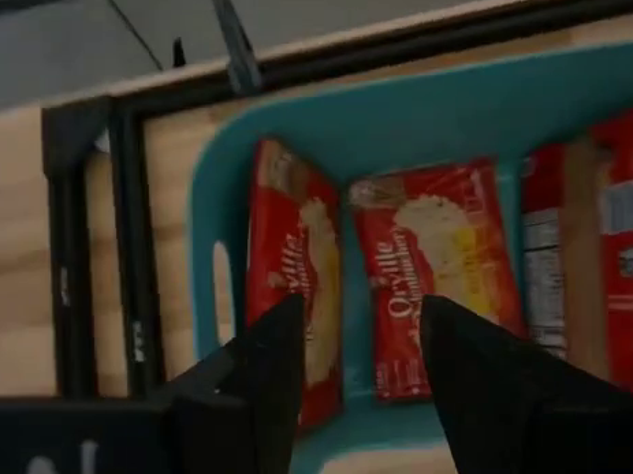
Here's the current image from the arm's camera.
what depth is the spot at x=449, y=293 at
Around 28.5 centimeters

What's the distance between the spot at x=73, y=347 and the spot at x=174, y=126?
Around 18.7 centimeters

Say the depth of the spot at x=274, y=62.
Around 34.6 centimeters

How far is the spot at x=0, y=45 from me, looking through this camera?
Around 137.1 centimeters

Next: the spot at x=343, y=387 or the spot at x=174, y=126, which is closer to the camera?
The spot at x=343, y=387

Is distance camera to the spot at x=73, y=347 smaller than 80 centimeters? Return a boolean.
True

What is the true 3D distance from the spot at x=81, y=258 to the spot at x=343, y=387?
Around 22.0 centimeters

